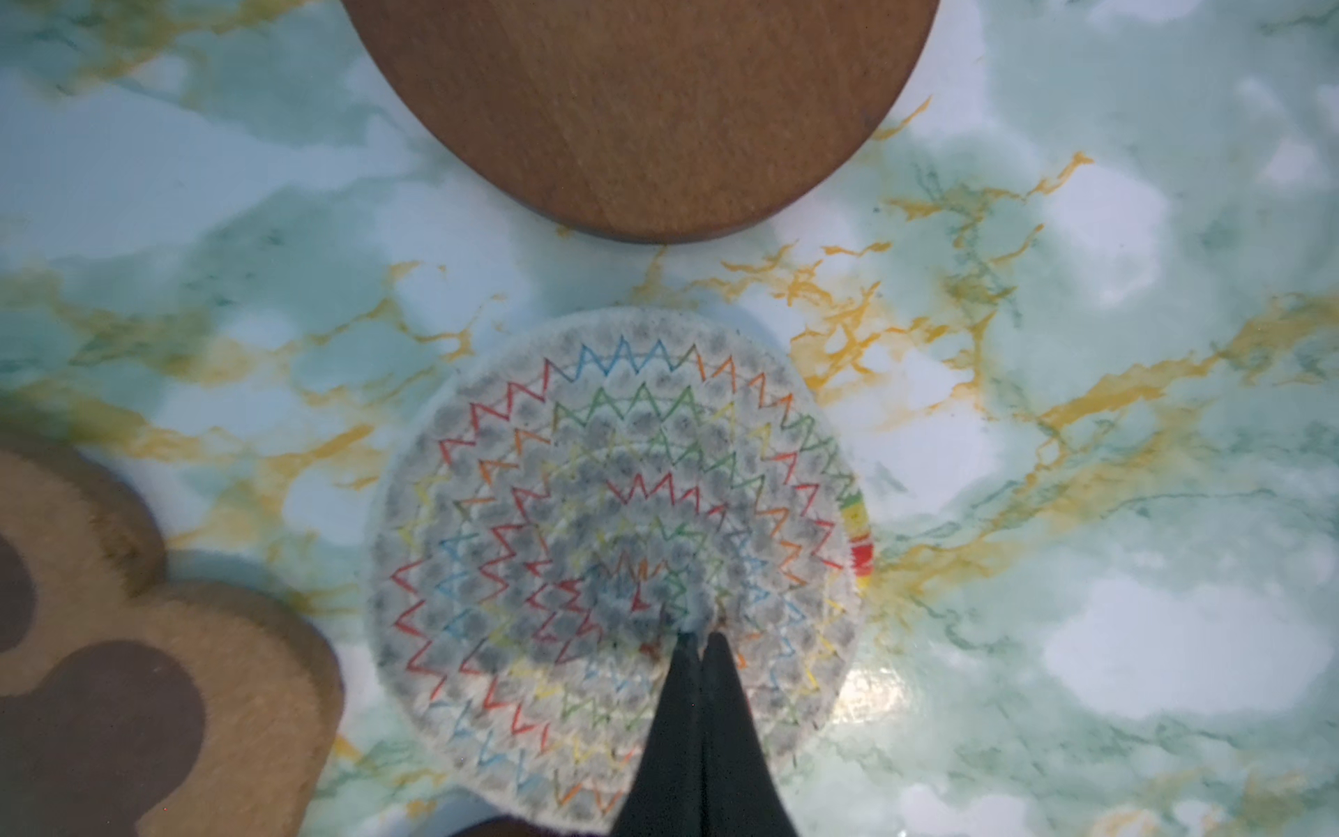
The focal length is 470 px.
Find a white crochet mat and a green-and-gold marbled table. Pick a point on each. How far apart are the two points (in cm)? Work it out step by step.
White crochet mat: pixel (615, 507), depth ≈ 9.5 cm
Green-and-gold marbled table: pixel (1086, 434), depth ≈ 11.2 cm
Gap across the image ≈ 11.0 cm
Depth gap = 11.2 − 9.5 = 1.7 cm
Distance = √(gap across the image² + depth gap²) = √(11.0² + 1.7²) = 11.1 cm
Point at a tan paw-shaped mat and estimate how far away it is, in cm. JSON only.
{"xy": [144, 688], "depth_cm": 9.0}
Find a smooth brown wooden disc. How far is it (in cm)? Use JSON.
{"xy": [646, 109], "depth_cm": 8.2}
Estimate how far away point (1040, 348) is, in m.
0.108
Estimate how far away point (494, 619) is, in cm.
9.4
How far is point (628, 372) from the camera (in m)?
0.091
